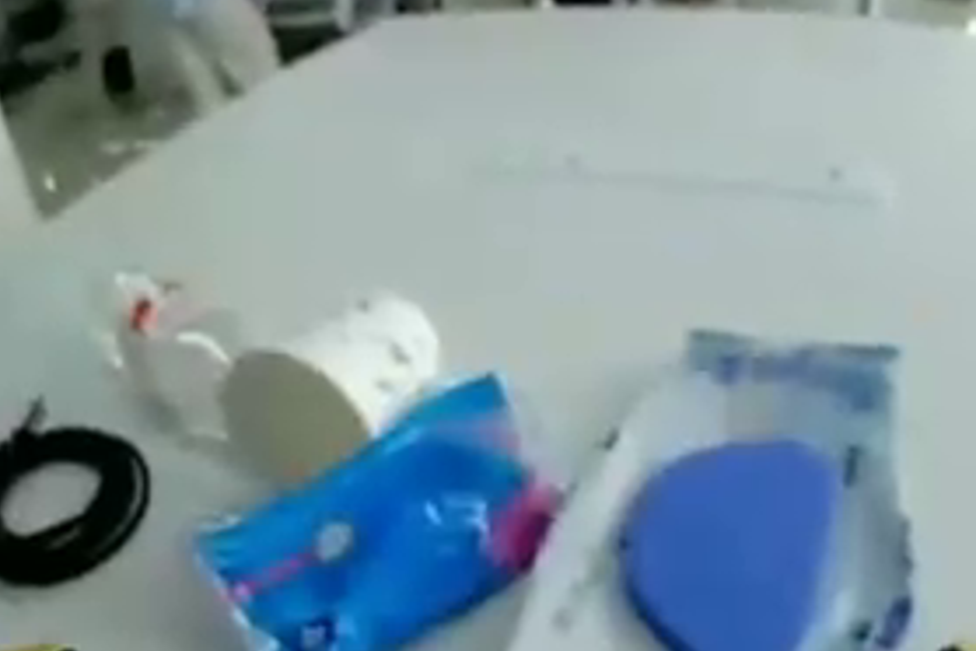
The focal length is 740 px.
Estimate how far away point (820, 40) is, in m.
0.799
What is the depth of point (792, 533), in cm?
24.1
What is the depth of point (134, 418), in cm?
36.7
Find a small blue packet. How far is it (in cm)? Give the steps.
Location: (428, 523)
Edge pixels: (343, 464), (436, 624)
Size in the image = sqrt((436 - 343)**2 + (624 - 464)**2) = 185 px
True size ~ 6.5 cm
Depth = focal length * true size / size in the image = 740 * 6.5 / 185 = 26.0 cm
